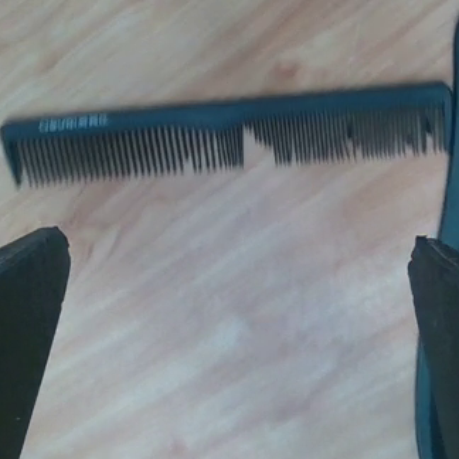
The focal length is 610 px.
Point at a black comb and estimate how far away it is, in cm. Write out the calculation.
Position in the image: (380, 122)
Opposite edges: (4, 152), (448, 117)
Size in the image = sqrt((448 - 4)^2 + (152 - 117)^2) = 445 px
Physical size: about 18.3 cm
Depth = focal length * physical size / size in the image = 610 * 18.3 / 445 = 25.1 cm
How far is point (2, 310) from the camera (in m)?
0.112
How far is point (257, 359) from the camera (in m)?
0.266
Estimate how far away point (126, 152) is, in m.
0.252
